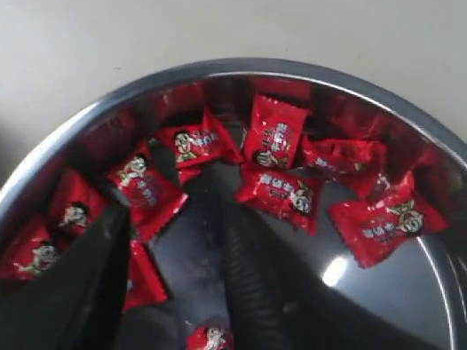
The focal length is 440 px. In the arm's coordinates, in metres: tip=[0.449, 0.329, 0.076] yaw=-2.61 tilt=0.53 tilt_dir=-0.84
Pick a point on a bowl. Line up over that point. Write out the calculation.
Bowl: pixel (14, 200)
Where the gripper would land: (197, 216)
Error right in the image ≈ -0.072 m
Error up in the image ≈ 0.006 m
Image right, in the arm's axes = (cos(yaw), sin(yaw)) = (cos(-2.61), sin(-2.61)) = (-0.862, -0.507)
Image up, in the arm's axes = (-sin(yaw), cos(yaw)) = (0.507, -0.862)
Move = error right * image right + error up * image up = -0.072 * (-0.862, -0.507) + 0.006 * (0.507, -0.862) = (0.065, 0.031) m
Target = tip + move = (0.449, 0.329) + (0.065, 0.031) = (0.514, 0.360) m
Distance to move = sqrt(0.065^2 + 0.031^2) = 0.072 m
Lined up already (within 0.02 m)? 0.072 >= 0.02, so no
